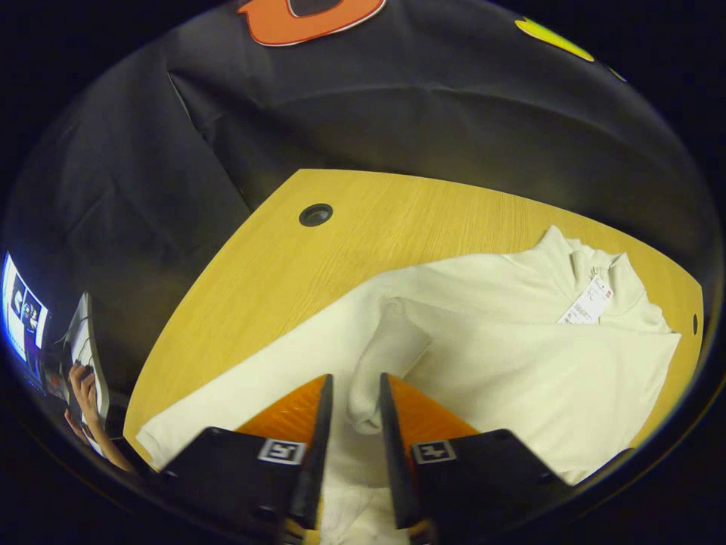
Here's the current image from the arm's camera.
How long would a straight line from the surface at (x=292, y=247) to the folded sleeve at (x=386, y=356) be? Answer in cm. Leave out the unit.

23.4

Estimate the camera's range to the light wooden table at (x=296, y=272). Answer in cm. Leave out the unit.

30.5

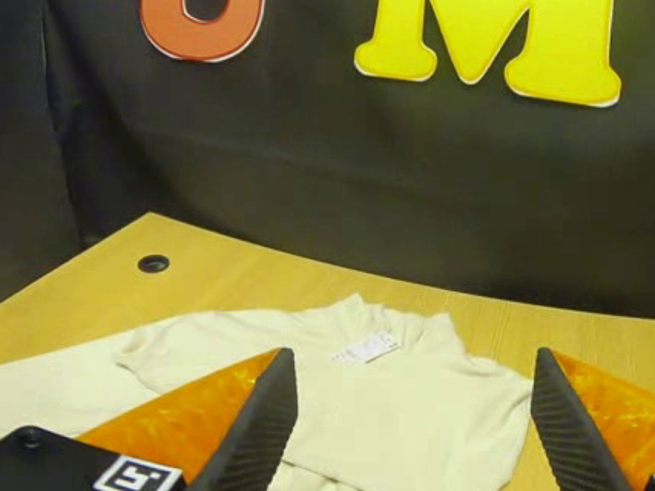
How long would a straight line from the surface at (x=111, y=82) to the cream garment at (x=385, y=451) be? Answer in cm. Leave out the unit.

86.4

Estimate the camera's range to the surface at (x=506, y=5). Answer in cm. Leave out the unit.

53.0

